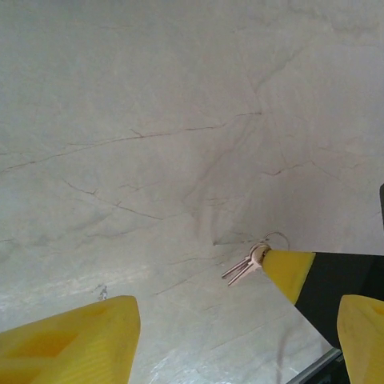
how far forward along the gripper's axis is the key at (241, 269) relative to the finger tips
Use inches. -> 4.9
